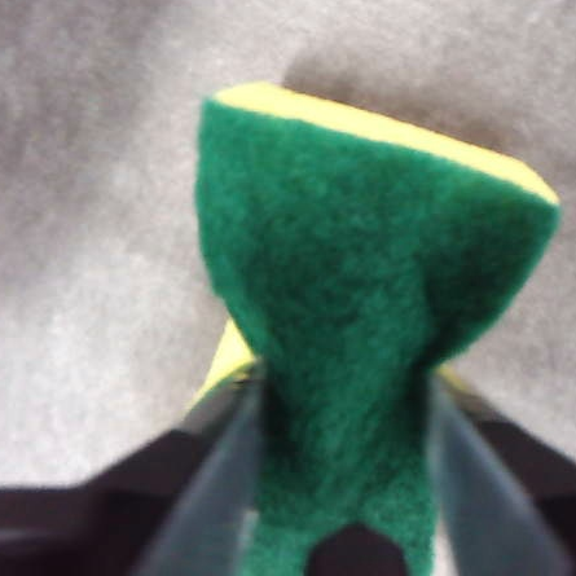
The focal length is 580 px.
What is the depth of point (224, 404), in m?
0.105
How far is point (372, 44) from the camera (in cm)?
12.8
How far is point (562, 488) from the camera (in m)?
0.081
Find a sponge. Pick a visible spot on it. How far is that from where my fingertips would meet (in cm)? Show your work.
Where the fingertips would meet: pixel (346, 376), depth: about 13.4 cm
Sponge: pixel (369, 240), depth: about 10.8 cm
Ahead = object depth - fingertip depth = 10.8 - 13.4 = -2.6 cm
Right of the fingertips: about 0.4 cm
Down from the fingertips: about -3.0 cm
Total distance = sqrt(ahead^2 + right^2 + down^2) = sqrt((-2.6)^2 + 0.4^2 + (-3.0)^2) = 4.0 cm
